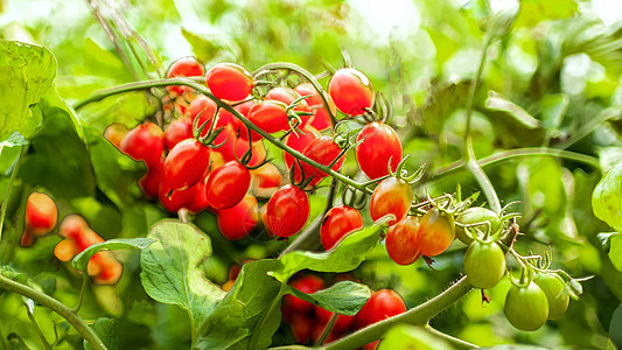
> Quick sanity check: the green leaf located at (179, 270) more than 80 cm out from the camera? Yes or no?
no
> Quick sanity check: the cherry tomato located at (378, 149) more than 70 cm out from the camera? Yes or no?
no
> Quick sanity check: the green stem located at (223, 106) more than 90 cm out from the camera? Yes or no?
no
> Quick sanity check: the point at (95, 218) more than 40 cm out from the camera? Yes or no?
yes
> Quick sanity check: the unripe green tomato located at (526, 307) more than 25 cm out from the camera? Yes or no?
yes
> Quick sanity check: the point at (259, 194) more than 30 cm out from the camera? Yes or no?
yes
